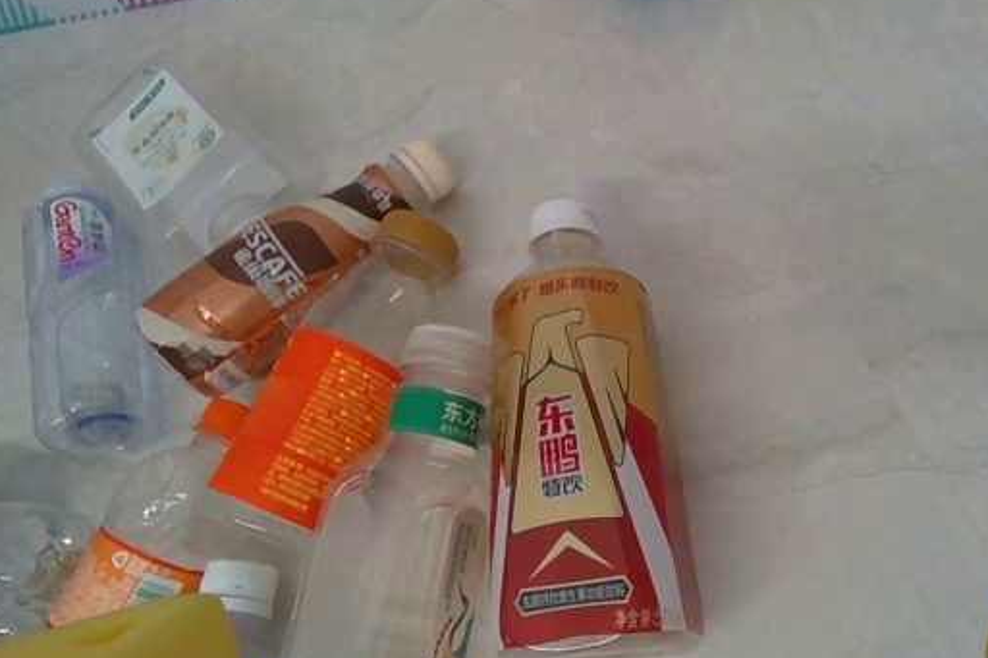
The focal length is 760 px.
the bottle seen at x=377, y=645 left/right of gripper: left
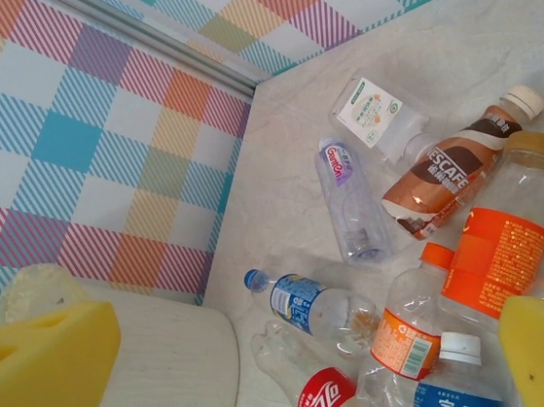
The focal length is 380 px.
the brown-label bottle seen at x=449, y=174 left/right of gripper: right
